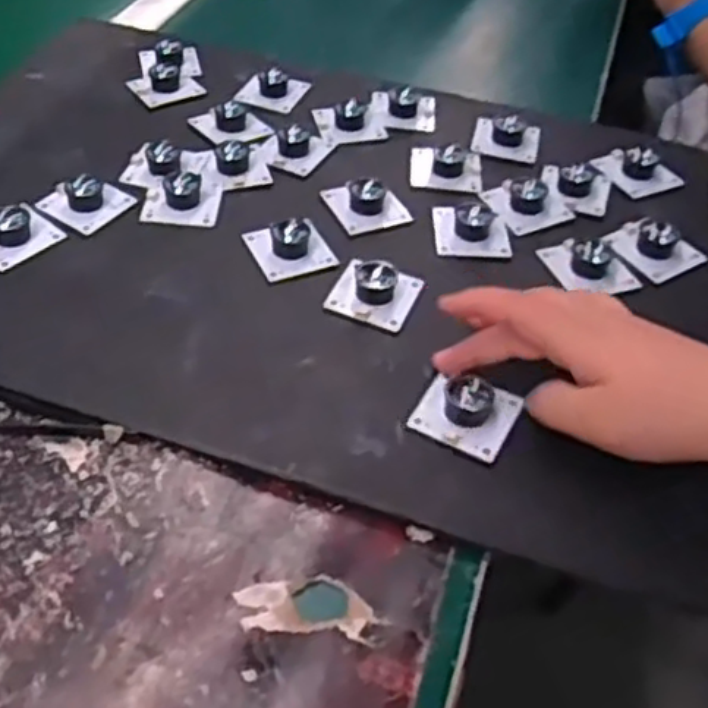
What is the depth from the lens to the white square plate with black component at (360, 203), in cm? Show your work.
Edge pixels: (320, 193), (412, 221)
True size parallel to the image plane ≈ 5.8 cm
Apparent size = √((412 - 320)² + (221 - 193)²) = 96 px
Focal length ≈ 910 px
Depth = focal length · true size / apparent size = 910 · 5.8 / 96 = 55.0 cm
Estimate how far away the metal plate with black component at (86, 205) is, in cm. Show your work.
Edge pixels: (34, 205), (137, 200)
True size parallel to the image plane ≈ 6.1 cm
Apparent size = √((137 - 34)² + (205 - 200)²) = 103 px
Depth = focal length · true size / apparent size = 910 · 6.1 / 103 = 53.9 cm
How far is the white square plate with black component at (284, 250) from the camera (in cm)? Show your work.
Edge pixels: (242, 236), (338, 264)
True size parallel to the image plane ≈ 5.6 cm
Apparent size = √((338 - 242)² + (264 - 236)²) = 100 px
Depth = focal length · true size / apparent size = 910 · 5.6 / 100 = 51.0 cm
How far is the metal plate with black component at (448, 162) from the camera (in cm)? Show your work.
Edge pixels: (409, 168), (481, 168)
True size parallel to the image plane ≈ 4.6 cm
Apparent size = 481 - 409 = 72 px
Depth = focal length · true size / apparent size = 910 · 4.6 / 72 = 58.1 cm
